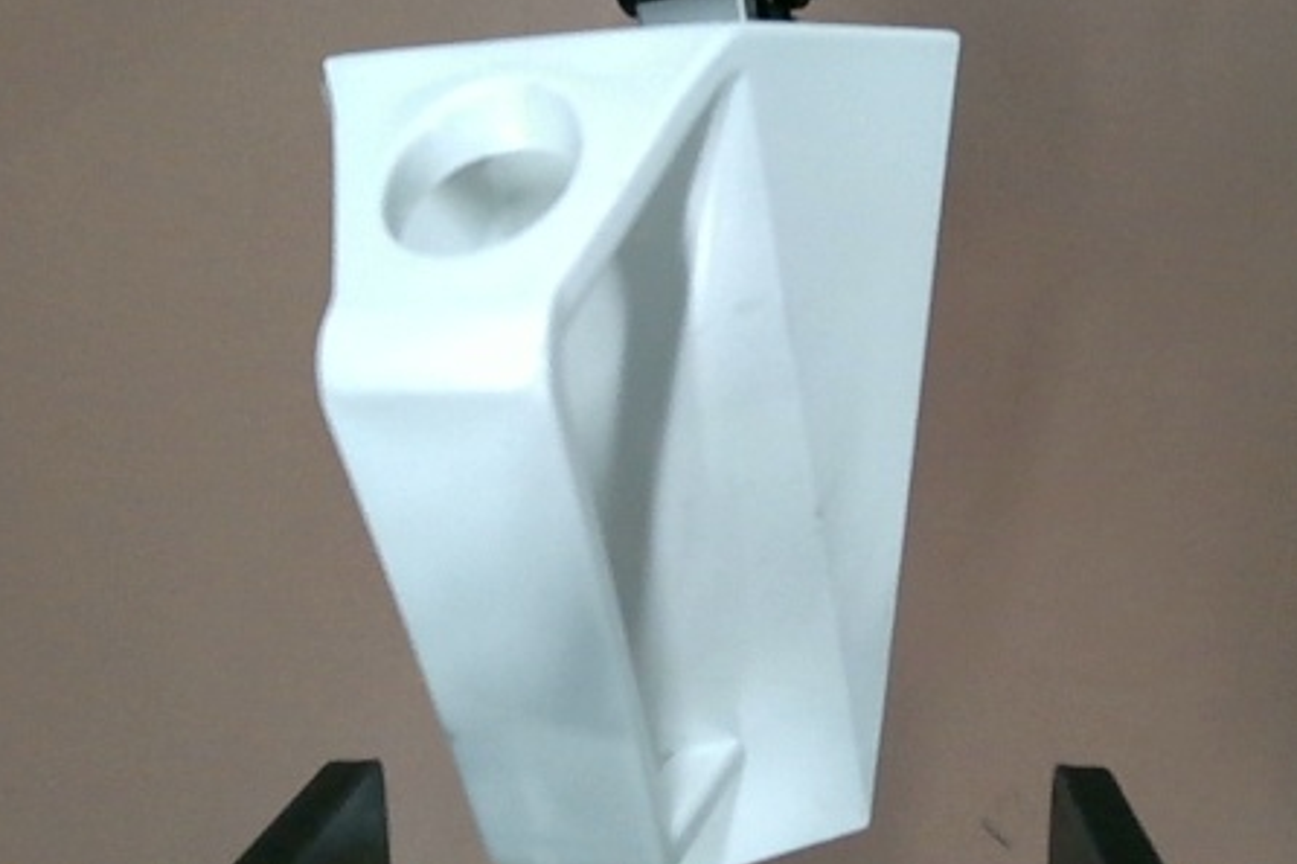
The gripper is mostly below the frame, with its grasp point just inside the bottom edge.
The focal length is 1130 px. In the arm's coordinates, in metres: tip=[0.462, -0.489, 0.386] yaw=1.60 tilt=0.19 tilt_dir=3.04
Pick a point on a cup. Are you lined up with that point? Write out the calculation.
Cup: pixel (667, 429)
Going straight down, the gripper lands at: (750, 618)
Gap right in the image ≈ -0.001 m
Gap up in the image ≈ 0.054 m
Image right, in the arm's axes = (cos(yaw), sin(yaw)) = (cos(1.60), sin(1.60)) = (-0.029, 1.000)
Image up, in the arm's axes = (-sin(yaw), cos(yaw)) = (-1.000, -0.029)
Move = gap right · image right + gap up · image up = -0.001 · (-0.029, 1.000) + 0.054 · (-1.000, -0.029) = (-0.054, -0.003) m
Target = tip + move = (0.462, -0.489) + (-0.054, -0.003) = (0.408, -0.492) m
Distance to move = √((-0.054)² + (-0.003)²) = 0.054 m
Lined up (within 0.02 m)? 0.054 ≥ 0.02, so no
